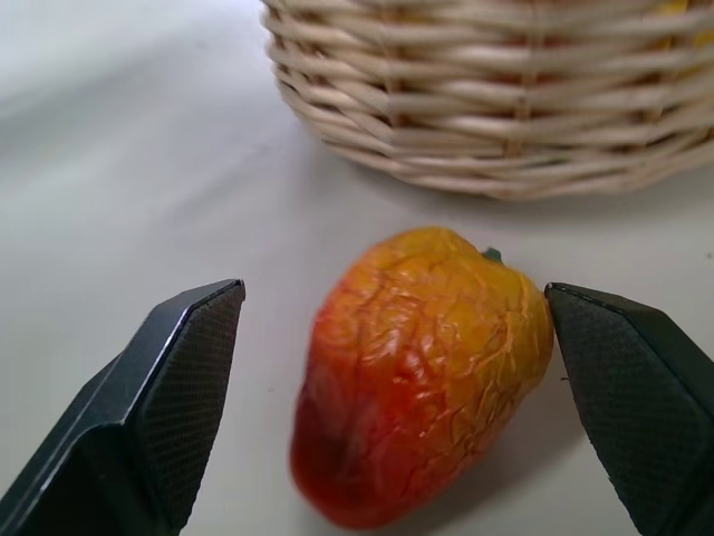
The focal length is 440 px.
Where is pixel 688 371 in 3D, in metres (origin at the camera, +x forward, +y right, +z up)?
(0.063, 0.049, -0.015)

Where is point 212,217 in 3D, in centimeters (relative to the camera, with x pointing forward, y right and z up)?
(16.0, -5.0, 1.8)

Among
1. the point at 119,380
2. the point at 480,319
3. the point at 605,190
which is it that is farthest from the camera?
the point at 605,190

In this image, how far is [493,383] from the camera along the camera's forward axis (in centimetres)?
8.4

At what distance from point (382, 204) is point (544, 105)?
55 mm

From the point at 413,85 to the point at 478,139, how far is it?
0.024 metres

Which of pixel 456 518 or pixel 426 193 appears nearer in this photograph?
pixel 456 518

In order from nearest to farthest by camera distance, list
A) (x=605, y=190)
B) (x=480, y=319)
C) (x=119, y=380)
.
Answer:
(x=119, y=380)
(x=480, y=319)
(x=605, y=190)

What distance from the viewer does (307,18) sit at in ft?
0.410

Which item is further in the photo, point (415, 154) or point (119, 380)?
point (415, 154)

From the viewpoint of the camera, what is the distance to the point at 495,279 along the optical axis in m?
0.094

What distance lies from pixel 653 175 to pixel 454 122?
0.062 meters

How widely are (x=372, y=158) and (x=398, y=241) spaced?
0.056 metres

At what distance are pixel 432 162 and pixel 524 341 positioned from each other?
71 mm

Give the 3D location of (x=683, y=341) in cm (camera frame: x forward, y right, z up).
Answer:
(6.7, 5.1, -1.1)

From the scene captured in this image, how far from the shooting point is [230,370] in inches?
3.39

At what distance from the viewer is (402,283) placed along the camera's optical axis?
0.308 ft

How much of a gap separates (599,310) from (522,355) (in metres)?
0.017

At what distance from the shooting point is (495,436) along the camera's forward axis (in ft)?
0.295

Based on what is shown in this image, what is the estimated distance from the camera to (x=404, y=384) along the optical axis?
83mm

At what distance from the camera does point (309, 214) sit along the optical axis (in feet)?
0.489

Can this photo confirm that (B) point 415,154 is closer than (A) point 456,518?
No

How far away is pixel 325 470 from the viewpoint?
86mm
